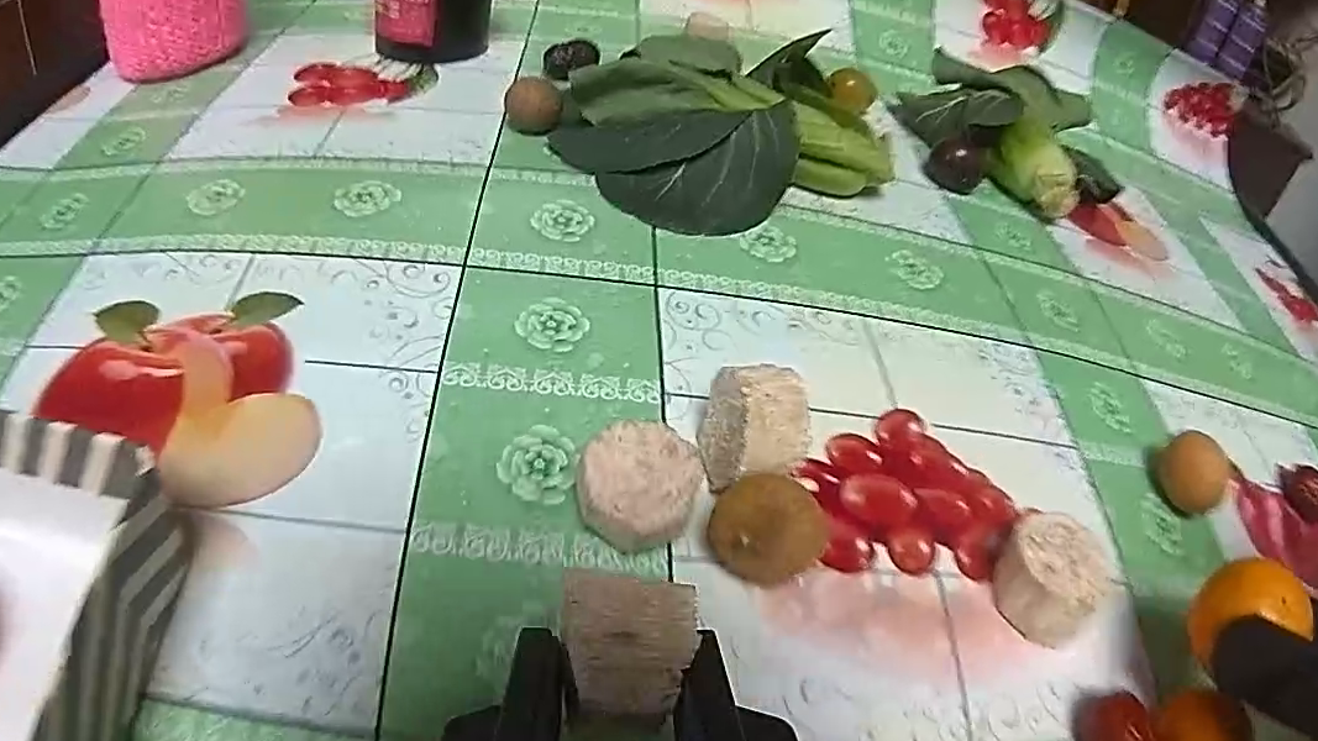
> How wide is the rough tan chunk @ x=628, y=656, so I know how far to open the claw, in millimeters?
20 millimeters.
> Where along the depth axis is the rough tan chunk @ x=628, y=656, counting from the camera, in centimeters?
10.9 centimeters.
